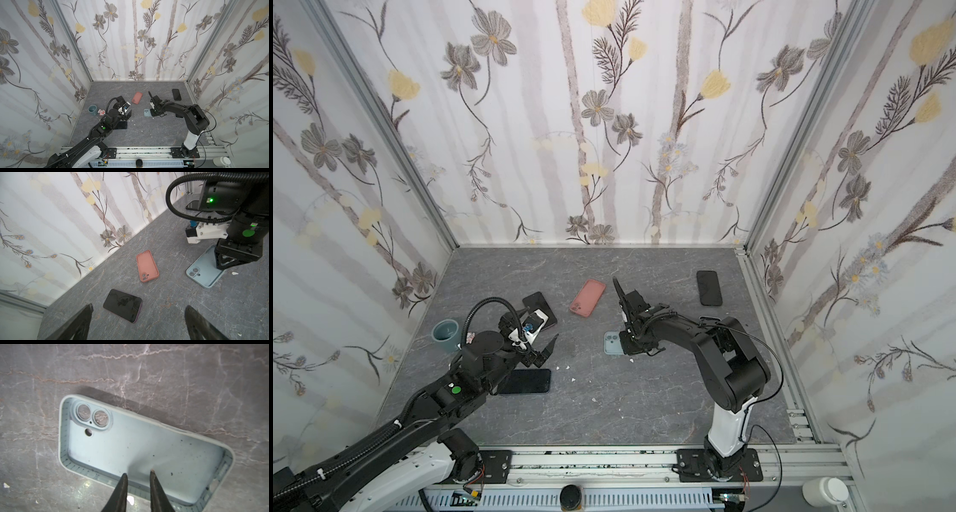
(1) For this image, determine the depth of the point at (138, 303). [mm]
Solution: 305 millimetres.
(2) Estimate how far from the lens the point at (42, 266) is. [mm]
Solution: 461 millimetres.
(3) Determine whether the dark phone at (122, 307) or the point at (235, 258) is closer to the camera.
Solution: The point at (235, 258).
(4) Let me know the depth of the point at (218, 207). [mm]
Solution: 167 millimetres.
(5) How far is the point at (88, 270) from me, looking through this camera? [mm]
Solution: 580 millimetres.
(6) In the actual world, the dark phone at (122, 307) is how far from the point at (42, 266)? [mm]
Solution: 454 millimetres.
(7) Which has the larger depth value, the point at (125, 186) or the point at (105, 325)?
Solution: The point at (125, 186).
